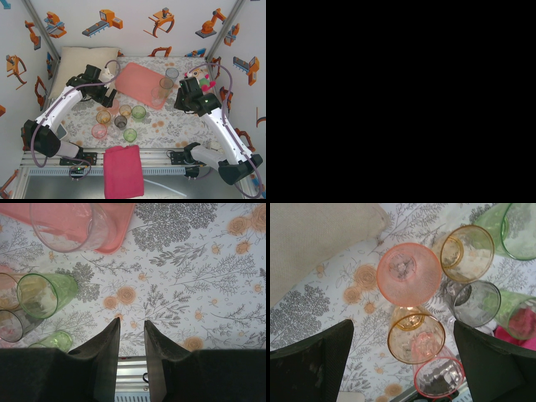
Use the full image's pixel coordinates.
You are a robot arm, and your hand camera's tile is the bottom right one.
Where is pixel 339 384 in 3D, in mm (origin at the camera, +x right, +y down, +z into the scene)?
(-44, 59, 116)

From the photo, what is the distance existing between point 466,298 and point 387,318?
0.509 feet

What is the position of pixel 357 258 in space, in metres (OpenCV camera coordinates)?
(-0.074, -0.074, 0.271)

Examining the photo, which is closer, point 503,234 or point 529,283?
point 503,234

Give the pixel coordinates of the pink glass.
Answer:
(408,273)

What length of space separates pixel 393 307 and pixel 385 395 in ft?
0.73

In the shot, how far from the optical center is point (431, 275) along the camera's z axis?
0.21 metres

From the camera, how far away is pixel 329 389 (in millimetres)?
100

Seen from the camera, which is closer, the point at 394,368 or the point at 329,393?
the point at 329,393

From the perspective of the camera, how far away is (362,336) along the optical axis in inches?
12.66

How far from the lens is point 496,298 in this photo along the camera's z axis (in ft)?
0.79

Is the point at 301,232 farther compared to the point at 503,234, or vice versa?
the point at 503,234

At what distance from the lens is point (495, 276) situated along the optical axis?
1.009ft

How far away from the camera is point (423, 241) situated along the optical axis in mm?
272

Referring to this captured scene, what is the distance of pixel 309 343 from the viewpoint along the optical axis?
8.7cm

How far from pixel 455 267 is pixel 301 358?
266 millimetres

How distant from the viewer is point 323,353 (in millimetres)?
92

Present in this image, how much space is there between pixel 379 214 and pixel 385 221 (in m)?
0.01
